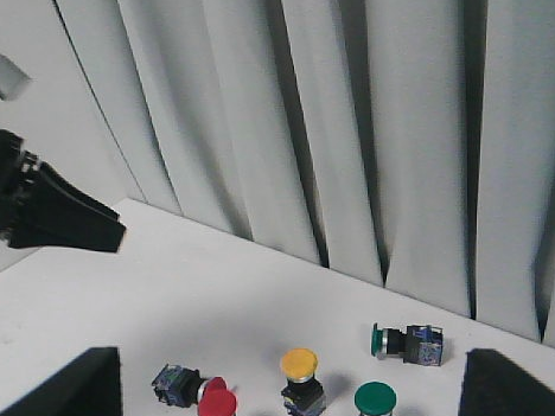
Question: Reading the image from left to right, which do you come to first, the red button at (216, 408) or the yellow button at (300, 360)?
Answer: the red button

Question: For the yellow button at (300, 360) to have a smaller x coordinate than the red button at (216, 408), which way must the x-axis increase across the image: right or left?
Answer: left

